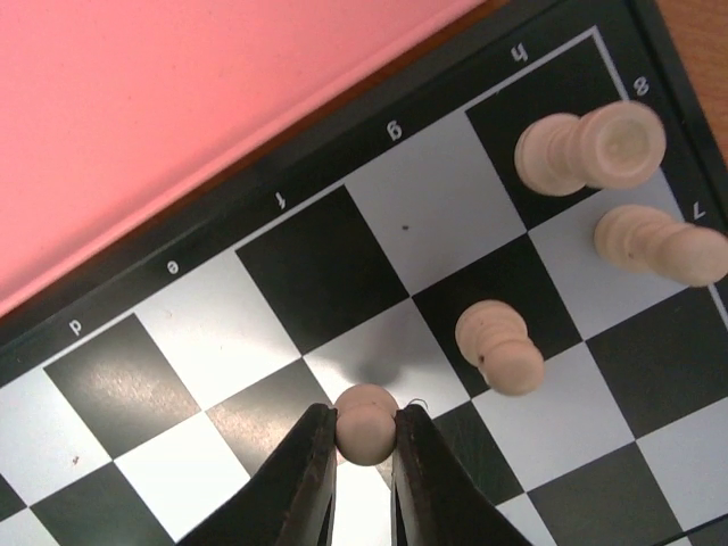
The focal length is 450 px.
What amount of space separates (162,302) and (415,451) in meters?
0.076

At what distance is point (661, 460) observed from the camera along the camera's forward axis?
0.380 ft

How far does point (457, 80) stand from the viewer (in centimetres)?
9.9

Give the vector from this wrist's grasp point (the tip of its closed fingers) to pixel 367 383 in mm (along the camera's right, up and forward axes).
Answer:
(0, 5, 19)

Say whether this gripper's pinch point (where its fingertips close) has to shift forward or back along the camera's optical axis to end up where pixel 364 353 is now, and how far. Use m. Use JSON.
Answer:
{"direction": "forward", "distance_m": 0.017}

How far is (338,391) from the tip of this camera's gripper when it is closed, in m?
0.021

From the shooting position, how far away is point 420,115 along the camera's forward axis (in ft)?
0.330

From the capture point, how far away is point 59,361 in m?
0.117

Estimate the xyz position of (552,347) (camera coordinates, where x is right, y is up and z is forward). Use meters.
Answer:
(0.047, -0.019, 0.110)

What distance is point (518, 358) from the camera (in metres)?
0.085

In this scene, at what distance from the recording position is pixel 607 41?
96 millimetres

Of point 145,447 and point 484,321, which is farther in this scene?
point 145,447

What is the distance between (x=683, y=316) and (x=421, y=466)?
8.3 cm

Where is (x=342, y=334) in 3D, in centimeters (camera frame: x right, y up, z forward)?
(-0.5, -1.6, 11.2)

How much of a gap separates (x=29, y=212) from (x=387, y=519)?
0.430ft

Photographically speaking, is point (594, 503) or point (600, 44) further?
point (594, 503)

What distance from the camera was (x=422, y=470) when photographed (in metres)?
0.064

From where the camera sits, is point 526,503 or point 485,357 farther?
point 526,503

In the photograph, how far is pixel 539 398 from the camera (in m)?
0.113

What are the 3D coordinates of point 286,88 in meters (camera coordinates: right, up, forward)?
(-0.020, 0.047, 0.113)

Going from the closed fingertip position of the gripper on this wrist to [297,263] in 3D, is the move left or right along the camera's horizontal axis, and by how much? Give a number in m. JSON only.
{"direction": "left", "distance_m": 0.017}

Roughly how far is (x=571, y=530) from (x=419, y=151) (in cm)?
11.0

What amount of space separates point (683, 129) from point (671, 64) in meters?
0.014

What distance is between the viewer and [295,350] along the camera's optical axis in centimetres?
11.3

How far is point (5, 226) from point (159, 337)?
57 millimetres
